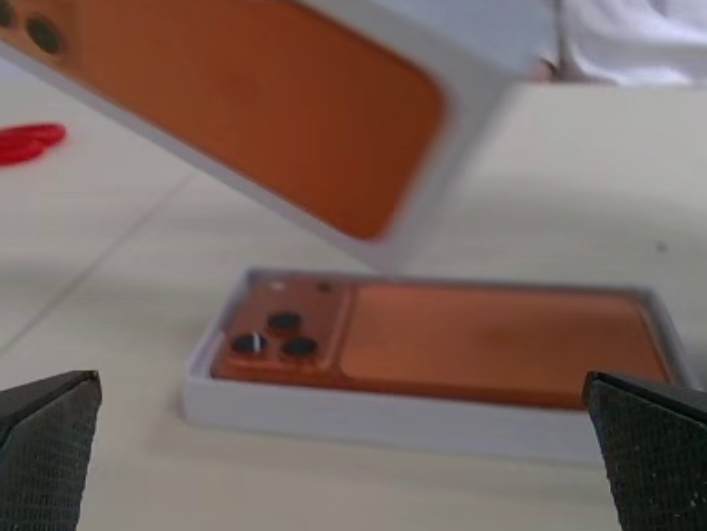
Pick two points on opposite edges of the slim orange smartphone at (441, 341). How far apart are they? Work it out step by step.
Physical size ≈ 15.9 cm
Endpoints: (227, 330), (665, 354)
Size in pixels = √((665 − 227)² + (354 − 330)²) = 439 px
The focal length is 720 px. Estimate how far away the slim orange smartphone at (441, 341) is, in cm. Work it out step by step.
Distance = focal length × physical size / size in pixels = 720 × 15.9 / 439 = 26.1 cm
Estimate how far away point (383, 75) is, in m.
0.173
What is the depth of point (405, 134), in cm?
18.1
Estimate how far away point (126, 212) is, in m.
0.449
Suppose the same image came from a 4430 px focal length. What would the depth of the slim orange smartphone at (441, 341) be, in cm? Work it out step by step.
Distance = focal length × physical size / size in pixels = 4430 × 15.9 / 439 = 160.4 cm
